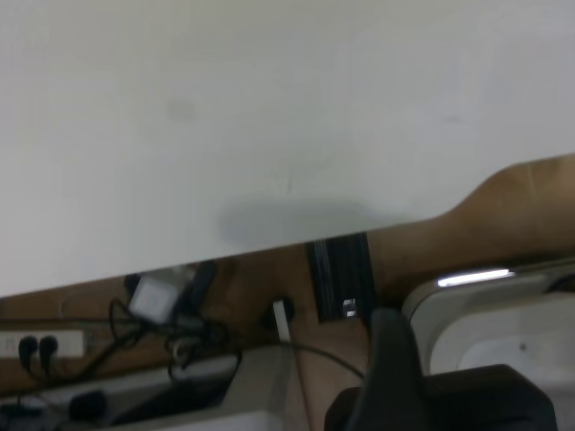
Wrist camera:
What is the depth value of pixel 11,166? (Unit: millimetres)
395 millimetres
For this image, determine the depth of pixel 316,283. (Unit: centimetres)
119.4 centimetres
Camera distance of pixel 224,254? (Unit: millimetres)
388 millimetres
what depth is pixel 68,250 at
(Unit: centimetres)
39.6 centimetres
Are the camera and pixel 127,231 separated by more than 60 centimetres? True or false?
False
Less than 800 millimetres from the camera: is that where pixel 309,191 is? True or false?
True
